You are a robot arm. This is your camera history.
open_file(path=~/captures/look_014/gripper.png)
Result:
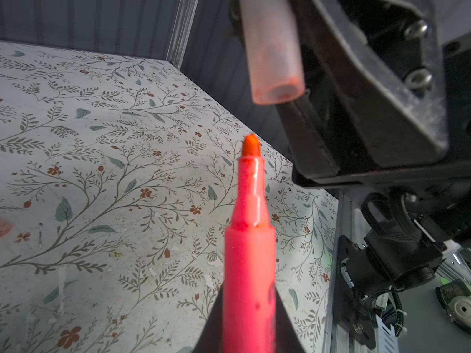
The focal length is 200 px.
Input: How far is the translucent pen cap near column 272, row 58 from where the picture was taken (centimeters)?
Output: roughly 5.3 cm
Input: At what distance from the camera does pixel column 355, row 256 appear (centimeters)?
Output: roughly 34.2 cm
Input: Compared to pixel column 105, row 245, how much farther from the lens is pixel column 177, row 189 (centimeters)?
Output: roughly 10.1 cm
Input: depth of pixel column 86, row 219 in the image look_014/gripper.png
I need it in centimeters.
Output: roughly 23.9 cm
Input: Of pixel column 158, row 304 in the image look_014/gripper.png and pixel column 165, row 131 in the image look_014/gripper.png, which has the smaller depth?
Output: pixel column 158, row 304 in the image look_014/gripper.png
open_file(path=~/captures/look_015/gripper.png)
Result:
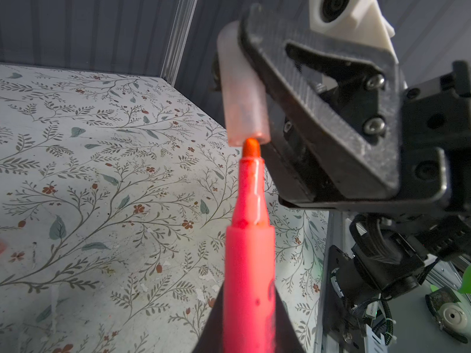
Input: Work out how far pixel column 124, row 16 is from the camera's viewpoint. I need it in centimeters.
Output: roughly 54.8 cm
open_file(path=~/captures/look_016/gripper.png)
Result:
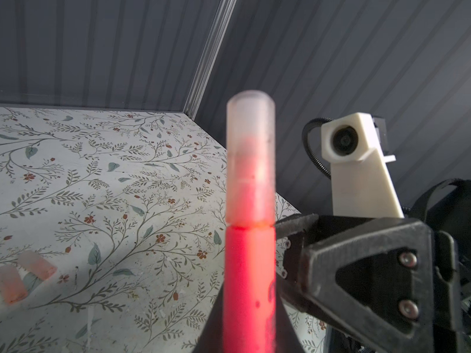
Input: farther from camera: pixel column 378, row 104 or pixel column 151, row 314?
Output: pixel column 378, row 104
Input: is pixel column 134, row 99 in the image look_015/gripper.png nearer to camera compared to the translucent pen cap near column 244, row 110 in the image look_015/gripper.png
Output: no
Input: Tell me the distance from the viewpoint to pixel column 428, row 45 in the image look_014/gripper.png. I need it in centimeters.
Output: roughly 6.9 cm
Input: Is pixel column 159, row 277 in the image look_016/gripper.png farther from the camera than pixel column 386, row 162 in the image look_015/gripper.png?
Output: yes
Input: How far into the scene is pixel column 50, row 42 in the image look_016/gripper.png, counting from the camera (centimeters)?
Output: roughly 43.5 cm
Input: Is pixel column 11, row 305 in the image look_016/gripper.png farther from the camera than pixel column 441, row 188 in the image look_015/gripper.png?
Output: yes
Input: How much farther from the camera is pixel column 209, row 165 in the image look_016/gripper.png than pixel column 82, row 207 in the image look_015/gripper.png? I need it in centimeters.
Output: 32.1 cm
